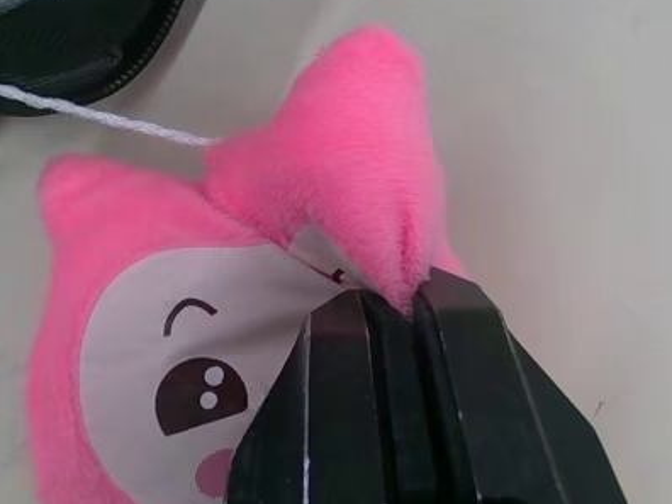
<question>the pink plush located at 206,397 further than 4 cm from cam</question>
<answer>Yes.</answer>
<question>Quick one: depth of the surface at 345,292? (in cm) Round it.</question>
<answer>9 cm.</answer>
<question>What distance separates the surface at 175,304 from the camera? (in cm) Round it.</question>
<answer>10 cm.</answer>
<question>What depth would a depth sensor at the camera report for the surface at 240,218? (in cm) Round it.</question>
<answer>11 cm.</answer>
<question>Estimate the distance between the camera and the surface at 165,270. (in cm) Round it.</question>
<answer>11 cm.</answer>
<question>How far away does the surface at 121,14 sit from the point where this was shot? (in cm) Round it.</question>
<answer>13 cm.</answer>
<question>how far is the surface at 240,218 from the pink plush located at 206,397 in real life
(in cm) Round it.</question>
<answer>3 cm.</answer>
